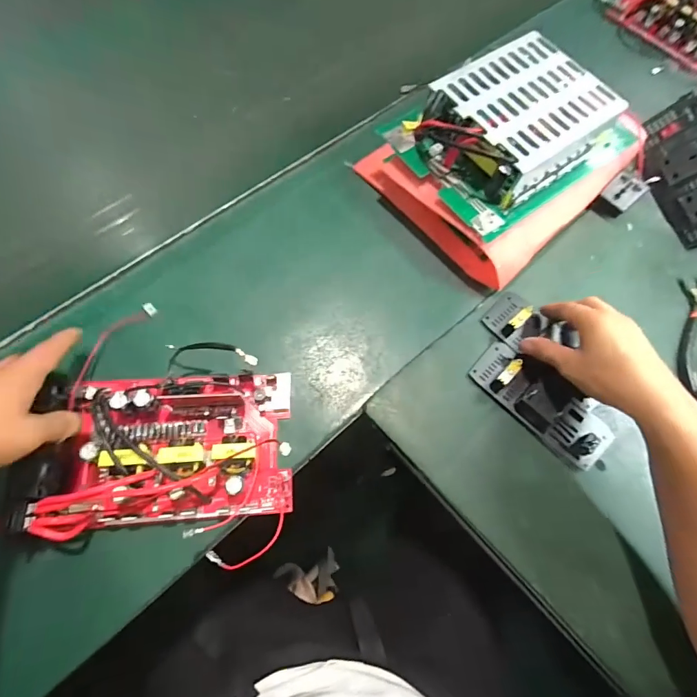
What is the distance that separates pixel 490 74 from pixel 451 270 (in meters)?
0.204

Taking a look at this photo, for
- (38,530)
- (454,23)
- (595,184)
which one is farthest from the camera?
(454,23)

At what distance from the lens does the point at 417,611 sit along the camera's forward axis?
46.4cm

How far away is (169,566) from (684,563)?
412 mm

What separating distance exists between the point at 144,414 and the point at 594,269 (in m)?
0.519

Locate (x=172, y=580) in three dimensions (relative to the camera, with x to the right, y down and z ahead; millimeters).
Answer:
(-149, 196, 346)

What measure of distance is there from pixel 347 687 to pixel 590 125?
1.993 ft

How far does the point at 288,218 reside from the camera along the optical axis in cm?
49.2

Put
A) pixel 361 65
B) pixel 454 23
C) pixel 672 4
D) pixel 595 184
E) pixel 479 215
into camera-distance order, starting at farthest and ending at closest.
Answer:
1. pixel 361 65
2. pixel 454 23
3. pixel 672 4
4. pixel 595 184
5. pixel 479 215

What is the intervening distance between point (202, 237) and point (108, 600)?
35.7cm

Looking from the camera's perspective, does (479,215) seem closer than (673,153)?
Yes

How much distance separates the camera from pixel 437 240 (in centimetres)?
48.7

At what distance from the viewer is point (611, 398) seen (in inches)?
13.13

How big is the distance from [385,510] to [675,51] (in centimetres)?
80.8

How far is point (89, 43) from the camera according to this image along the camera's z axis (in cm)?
68.5

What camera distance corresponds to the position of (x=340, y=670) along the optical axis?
1.409ft

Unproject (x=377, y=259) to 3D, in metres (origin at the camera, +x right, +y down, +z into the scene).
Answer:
(0.035, -0.107, 0.497)

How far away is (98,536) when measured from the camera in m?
0.351

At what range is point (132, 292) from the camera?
43.0 cm

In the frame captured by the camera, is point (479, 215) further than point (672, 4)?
No

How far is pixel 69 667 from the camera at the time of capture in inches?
12.71

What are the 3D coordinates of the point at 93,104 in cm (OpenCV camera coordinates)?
(-44.1, -42.2, 70.9)
